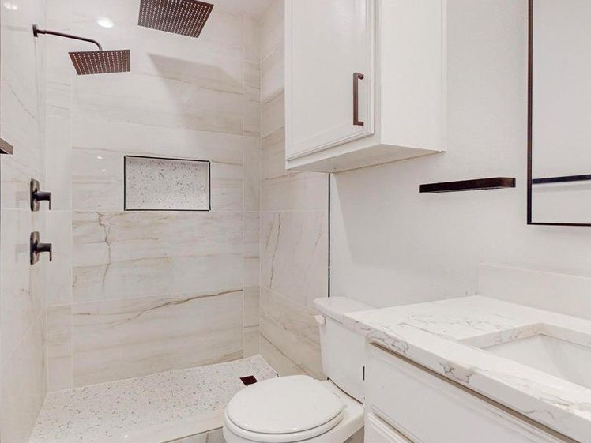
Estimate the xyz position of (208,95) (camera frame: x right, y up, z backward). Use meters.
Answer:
(-0.61, 0.88, -2.47)

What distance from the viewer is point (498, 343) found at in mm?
783

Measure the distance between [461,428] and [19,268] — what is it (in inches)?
61.9

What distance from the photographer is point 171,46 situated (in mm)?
2346

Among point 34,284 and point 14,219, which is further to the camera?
point 34,284

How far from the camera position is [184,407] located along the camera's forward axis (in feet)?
6.50

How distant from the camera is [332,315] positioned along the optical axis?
4.95ft

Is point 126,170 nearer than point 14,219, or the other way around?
point 14,219

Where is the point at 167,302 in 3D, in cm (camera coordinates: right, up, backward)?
(-86, -54, -237)

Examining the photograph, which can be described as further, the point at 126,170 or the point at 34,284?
the point at 126,170

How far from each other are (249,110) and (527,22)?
6.27 ft

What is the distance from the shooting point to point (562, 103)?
3.01 feet

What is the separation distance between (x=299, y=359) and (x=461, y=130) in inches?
60.6

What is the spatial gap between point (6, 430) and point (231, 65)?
2.35 meters

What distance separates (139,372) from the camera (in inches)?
90.2

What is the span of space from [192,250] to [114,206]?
57 centimetres

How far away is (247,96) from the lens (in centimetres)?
261

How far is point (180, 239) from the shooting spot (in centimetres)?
240

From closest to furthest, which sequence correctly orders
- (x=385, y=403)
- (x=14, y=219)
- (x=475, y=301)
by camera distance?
1. (x=385, y=403)
2. (x=475, y=301)
3. (x=14, y=219)

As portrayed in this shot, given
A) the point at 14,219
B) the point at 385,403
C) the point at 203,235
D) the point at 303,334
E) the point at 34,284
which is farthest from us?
the point at 203,235

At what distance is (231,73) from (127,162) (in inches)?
38.4

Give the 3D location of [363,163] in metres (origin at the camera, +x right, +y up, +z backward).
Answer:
(0.29, 0.24, -1.52)

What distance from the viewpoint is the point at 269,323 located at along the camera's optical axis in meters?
2.52
